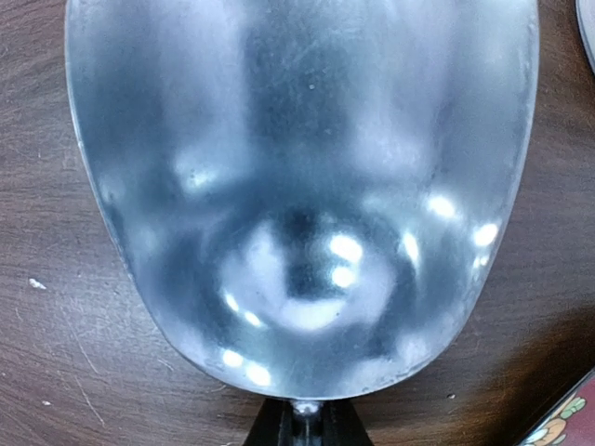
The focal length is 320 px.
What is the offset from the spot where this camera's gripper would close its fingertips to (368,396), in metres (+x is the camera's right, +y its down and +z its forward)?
(0.021, 0.005, 0.003)

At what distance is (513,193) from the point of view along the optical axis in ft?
0.284

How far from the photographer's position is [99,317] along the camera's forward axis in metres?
0.089

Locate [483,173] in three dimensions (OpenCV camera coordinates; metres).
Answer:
(0.056, -0.015, 0.085)

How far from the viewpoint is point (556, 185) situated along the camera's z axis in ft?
0.285

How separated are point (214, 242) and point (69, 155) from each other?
58 mm

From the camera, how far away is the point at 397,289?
8.5cm

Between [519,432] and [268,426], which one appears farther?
[519,432]

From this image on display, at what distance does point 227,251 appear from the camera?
0.083 meters

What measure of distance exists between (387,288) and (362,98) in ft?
0.171

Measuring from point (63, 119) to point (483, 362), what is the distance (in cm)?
17.0

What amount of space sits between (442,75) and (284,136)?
1.96 inches

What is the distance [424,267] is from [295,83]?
6.2 centimetres

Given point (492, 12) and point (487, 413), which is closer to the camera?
point (492, 12)

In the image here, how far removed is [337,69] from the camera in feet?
0.252

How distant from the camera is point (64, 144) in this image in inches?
3.19

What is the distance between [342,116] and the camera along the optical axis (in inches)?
3.15

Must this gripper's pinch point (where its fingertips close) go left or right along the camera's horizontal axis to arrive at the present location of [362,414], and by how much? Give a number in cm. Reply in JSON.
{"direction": "right", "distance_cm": 2.0}

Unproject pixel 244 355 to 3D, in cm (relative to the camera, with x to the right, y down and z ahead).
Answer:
(-1.5, 3.6, 7.9)

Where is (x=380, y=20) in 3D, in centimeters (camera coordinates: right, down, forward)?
(2.2, -5.6, 7.4)

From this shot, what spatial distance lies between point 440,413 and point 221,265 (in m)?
0.098

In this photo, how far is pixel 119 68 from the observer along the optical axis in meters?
0.076

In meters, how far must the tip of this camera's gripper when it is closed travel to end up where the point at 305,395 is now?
0.018

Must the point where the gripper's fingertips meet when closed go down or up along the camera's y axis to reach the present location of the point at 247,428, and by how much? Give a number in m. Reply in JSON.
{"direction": "down", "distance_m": 0.021}
